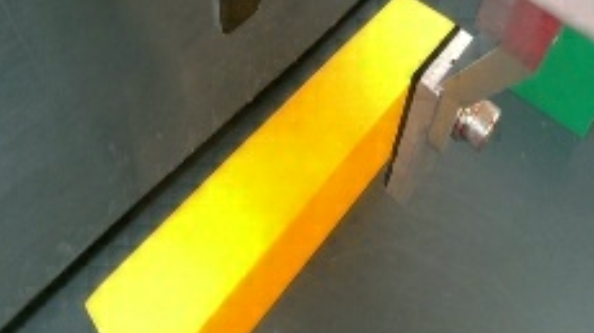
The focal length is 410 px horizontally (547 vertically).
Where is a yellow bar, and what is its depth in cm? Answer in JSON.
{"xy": [187, 298], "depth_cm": 14.5}
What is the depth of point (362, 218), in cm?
20.2
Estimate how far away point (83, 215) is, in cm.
18.8
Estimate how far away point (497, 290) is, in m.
0.181
